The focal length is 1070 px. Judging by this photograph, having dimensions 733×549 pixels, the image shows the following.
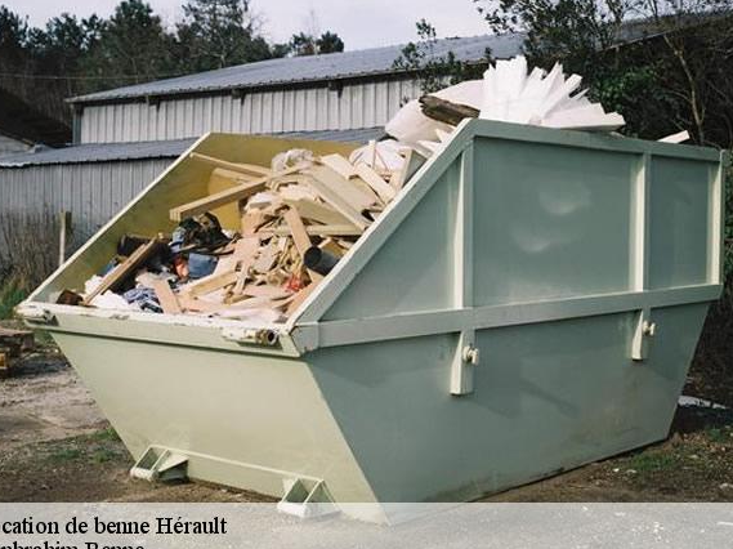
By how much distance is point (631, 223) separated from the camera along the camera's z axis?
5928 mm

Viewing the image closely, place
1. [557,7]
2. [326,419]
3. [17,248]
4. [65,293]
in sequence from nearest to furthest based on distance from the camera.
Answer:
[326,419]
[65,293]
[557,7]
[17,248]

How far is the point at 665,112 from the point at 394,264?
7609 mm

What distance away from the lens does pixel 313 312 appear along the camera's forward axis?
4132 millimetres

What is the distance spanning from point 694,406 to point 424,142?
11.5 feet

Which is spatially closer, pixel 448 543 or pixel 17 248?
pixel 448 543

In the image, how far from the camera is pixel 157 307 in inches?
195

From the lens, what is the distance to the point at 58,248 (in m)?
16.2

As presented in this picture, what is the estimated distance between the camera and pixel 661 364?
6285 mm

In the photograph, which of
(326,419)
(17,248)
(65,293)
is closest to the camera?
(326,419)

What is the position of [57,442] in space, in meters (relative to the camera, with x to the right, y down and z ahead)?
(-1.92, 1.04, 6.68)

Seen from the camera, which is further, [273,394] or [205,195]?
[205,195]

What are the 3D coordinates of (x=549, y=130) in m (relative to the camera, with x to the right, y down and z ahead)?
(0.90, -0.71, 5.27)

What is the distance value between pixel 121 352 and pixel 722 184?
151 inches

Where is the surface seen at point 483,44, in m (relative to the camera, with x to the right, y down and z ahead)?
(1.77, -3.47, 16.17)

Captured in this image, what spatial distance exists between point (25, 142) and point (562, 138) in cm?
2194

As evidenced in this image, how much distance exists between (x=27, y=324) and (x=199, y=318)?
1.15 m

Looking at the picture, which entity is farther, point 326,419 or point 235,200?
point 235,200

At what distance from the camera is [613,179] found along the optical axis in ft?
18.9

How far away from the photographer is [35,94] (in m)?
45.9

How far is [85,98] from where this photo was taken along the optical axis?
23.0 meters

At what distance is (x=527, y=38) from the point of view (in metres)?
11.9

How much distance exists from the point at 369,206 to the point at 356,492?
1.31m
